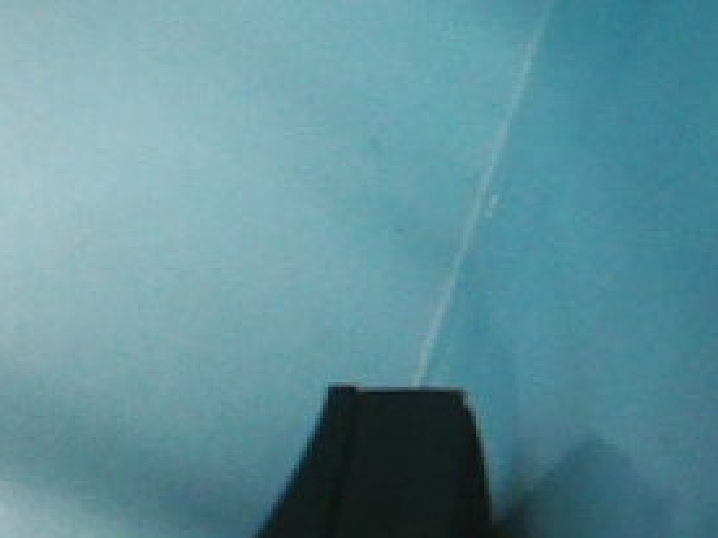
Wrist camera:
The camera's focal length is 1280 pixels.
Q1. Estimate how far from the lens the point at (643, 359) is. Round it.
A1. 4 in

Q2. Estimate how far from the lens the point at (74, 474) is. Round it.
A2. 7 in

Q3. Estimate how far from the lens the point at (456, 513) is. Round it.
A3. 4 in

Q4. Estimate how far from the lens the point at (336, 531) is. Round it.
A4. 4 in

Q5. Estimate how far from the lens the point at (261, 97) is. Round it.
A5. 7 in

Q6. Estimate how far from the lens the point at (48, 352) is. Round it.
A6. 7 in

